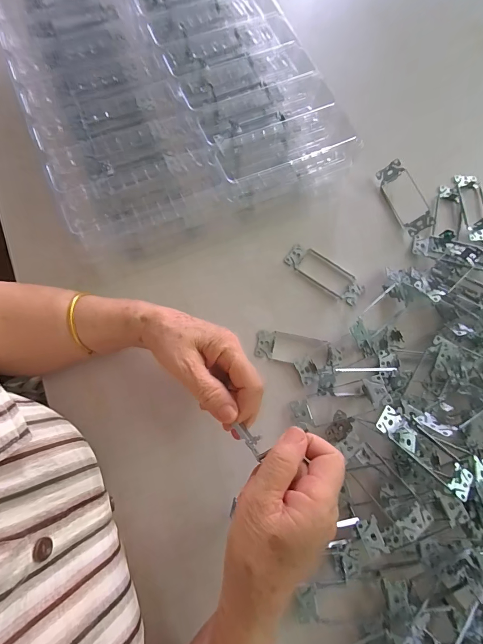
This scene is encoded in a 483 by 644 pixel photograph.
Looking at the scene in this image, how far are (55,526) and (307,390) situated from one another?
0.860 feet

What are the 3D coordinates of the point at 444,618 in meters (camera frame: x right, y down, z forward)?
(0.200, 0.291, 0.314)

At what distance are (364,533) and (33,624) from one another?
27.8 cm

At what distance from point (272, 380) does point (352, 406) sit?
0.323 feet

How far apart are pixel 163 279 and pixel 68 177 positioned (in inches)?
6.08

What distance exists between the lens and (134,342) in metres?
0.331

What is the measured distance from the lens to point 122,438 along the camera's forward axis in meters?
0.359

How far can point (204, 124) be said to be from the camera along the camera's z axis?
0.391 metres

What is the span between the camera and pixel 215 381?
28.0 centimetres

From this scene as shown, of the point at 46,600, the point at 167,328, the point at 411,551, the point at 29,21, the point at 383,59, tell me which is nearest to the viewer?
the point at 46,600

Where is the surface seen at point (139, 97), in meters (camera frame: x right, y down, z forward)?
(-0.126, -0.277, 0.395)

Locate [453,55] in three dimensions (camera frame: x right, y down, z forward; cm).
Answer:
(35.5, -44.6, 53.5)

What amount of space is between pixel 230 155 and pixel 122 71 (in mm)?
184

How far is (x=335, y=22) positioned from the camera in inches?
20.21

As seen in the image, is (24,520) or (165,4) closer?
(24,520)

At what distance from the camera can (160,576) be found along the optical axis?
12.54 inches

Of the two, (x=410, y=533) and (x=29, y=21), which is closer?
(x=410, y=533)

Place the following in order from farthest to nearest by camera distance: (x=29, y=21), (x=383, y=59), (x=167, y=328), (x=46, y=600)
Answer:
1. (x=383, y=59)
2. (x=29, y=21)
3. (x=167, y=328)
4. (x=46, y=600)

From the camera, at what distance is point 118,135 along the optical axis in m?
0.378

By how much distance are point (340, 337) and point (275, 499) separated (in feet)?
0.703

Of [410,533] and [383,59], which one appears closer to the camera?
[410,533]

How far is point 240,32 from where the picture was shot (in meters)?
0.420

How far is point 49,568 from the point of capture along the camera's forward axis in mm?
200
